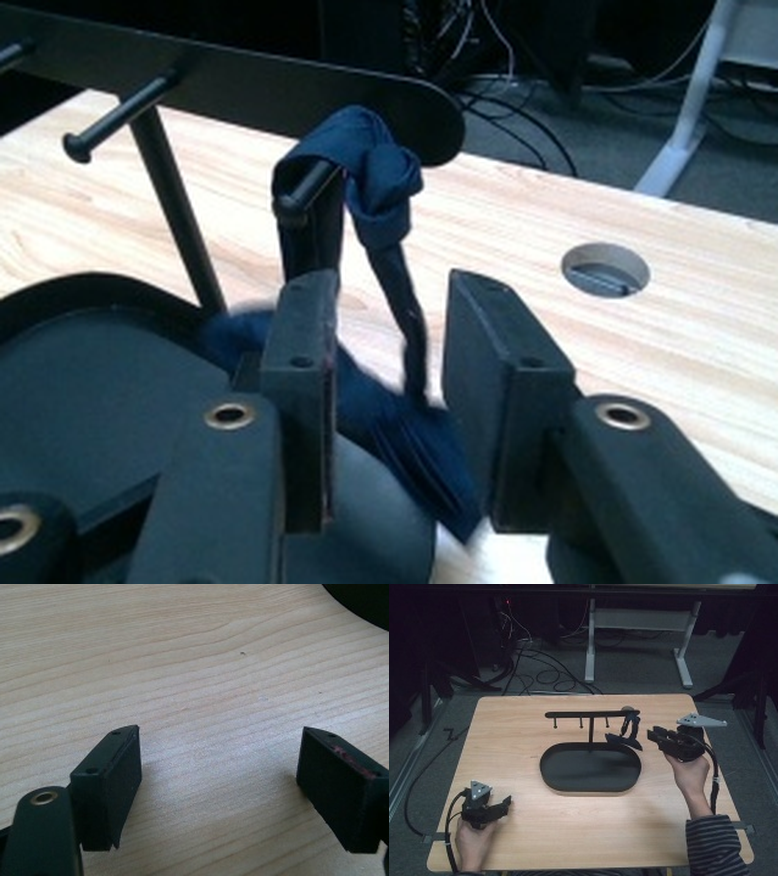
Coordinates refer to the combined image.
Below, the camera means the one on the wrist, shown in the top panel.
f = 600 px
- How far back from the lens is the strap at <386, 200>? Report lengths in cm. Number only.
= 14
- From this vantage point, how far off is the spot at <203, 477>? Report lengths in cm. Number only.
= 6
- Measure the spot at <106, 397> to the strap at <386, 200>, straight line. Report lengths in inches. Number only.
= 10
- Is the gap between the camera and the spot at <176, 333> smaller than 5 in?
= no
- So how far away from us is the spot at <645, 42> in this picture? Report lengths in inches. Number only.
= 70
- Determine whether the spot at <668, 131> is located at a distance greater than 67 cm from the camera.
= yes
